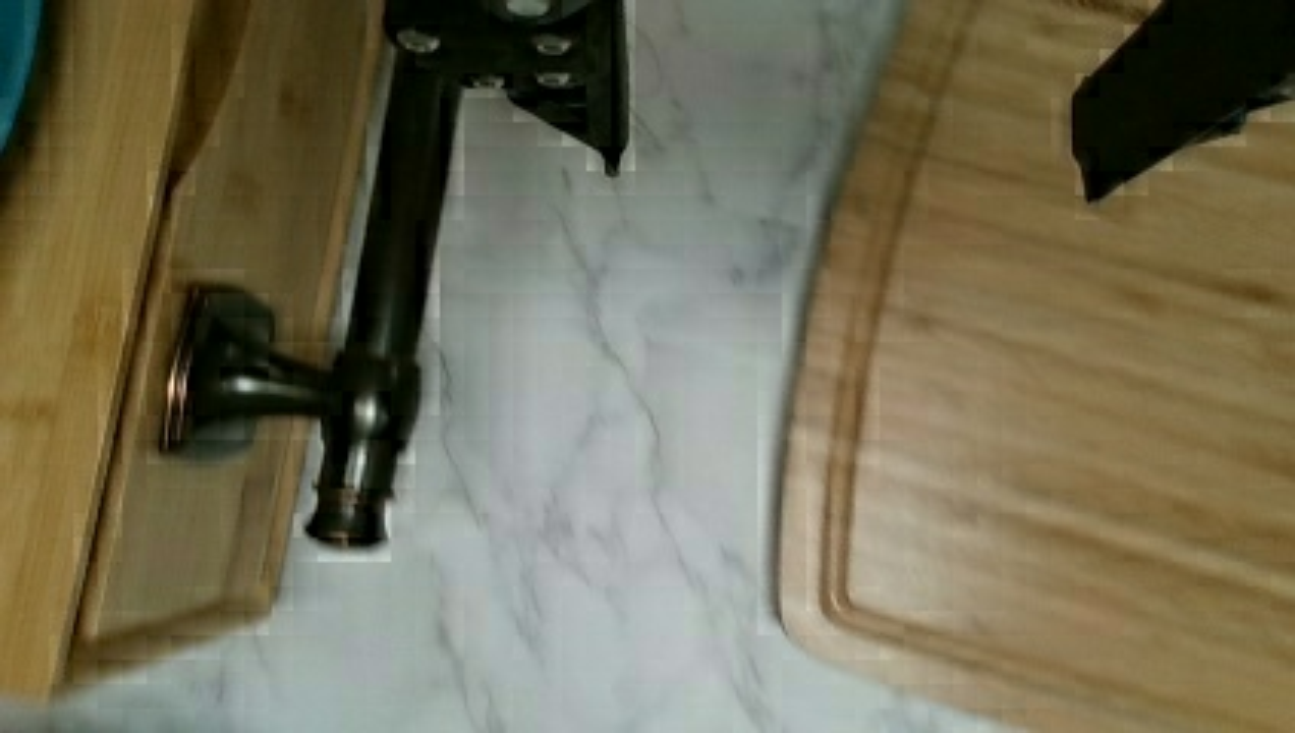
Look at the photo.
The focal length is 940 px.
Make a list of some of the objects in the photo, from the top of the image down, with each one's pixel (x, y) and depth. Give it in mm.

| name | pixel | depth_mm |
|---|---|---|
| wooden tray | [160, 148] | 245 |
| wooden cutting board | [1039, 474] | 338 |

